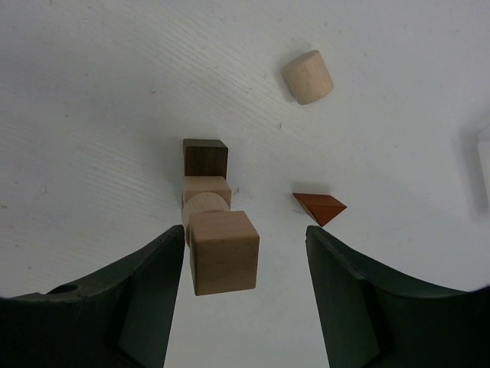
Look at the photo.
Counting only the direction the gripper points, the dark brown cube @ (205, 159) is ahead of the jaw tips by 6.5 cm.
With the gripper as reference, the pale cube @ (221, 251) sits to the left.
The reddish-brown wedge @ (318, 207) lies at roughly 24.8 cm from the camera.
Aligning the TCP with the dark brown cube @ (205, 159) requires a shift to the left.
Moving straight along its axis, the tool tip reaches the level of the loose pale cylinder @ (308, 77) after 11.2 cm.
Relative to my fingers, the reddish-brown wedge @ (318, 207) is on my right.
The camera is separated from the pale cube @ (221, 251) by 13.4 cm.
